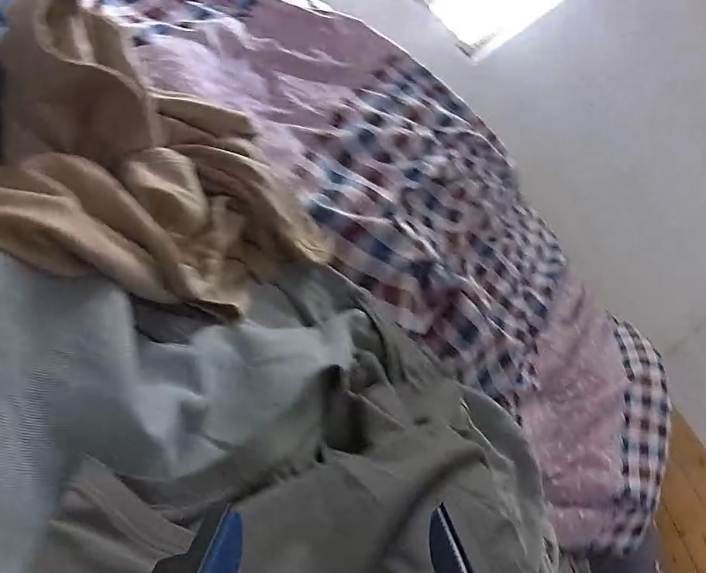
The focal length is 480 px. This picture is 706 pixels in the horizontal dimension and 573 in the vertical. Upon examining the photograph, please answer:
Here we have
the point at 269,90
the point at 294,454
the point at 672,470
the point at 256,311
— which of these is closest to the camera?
the point at 294,454

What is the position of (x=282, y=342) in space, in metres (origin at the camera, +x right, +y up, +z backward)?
(-0.047, -0.037, -0.317)

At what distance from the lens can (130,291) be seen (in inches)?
8.61

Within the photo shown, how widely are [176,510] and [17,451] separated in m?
0.083

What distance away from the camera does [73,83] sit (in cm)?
21.0

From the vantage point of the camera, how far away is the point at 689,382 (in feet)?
4.209

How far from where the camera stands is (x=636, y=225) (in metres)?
1.267

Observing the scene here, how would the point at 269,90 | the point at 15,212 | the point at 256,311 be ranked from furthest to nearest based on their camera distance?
the point at 269,90, the point at 256,311, the point at 15,212

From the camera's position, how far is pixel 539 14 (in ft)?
3.433

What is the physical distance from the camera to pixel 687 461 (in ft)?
3.443

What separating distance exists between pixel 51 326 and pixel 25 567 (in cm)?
9.3

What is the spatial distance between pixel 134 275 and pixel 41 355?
7.1 centimetres

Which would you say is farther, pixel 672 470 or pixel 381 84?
pixel 672 470

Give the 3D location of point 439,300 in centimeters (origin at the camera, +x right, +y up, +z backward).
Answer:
(11.7, -1.7, -64.7)

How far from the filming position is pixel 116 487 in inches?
5.71

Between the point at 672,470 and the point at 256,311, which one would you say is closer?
the point at 256,311

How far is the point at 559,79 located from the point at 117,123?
119.8 centimetres

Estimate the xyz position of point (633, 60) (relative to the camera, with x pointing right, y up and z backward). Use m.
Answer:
(0.780, 0.692, -1.078)

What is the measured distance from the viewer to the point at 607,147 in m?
1.181

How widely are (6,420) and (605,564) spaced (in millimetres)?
1056

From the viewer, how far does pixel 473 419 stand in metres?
0.563

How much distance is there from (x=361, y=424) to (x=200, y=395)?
109 mm

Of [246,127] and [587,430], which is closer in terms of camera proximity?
[246,127]
